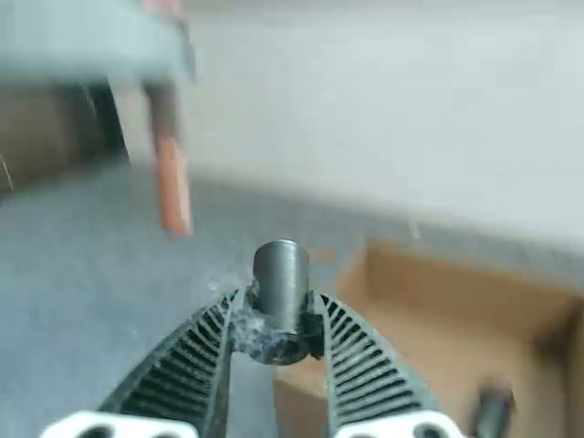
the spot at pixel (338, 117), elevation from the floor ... 9.6 cm
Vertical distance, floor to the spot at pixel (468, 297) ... 1.6 cm
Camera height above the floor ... 22.5 cm
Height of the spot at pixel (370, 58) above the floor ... 16.4 cm
